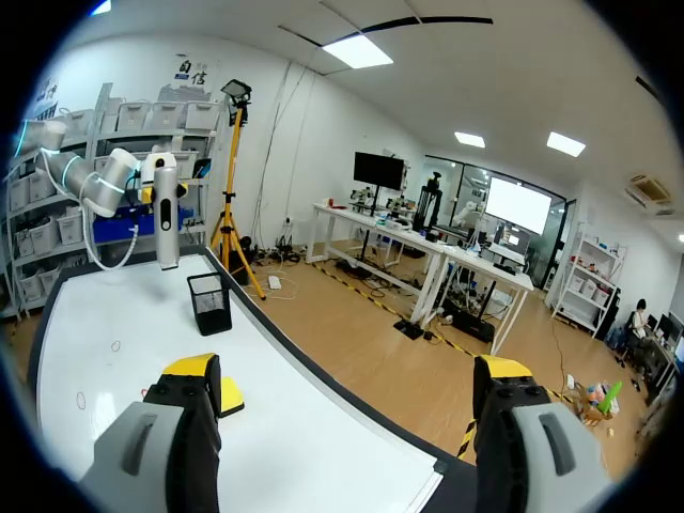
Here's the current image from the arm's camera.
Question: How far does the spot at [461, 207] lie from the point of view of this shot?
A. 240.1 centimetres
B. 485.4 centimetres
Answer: B

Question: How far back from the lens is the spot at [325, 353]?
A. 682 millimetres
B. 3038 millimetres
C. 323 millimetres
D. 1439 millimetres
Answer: D

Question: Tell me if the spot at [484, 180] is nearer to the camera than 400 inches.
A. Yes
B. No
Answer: A

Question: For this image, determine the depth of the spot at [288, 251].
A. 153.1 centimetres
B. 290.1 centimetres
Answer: B

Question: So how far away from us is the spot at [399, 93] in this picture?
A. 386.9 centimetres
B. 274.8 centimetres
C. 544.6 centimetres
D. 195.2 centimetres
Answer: B

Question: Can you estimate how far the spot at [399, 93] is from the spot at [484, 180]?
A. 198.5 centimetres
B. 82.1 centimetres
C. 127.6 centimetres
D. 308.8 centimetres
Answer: D

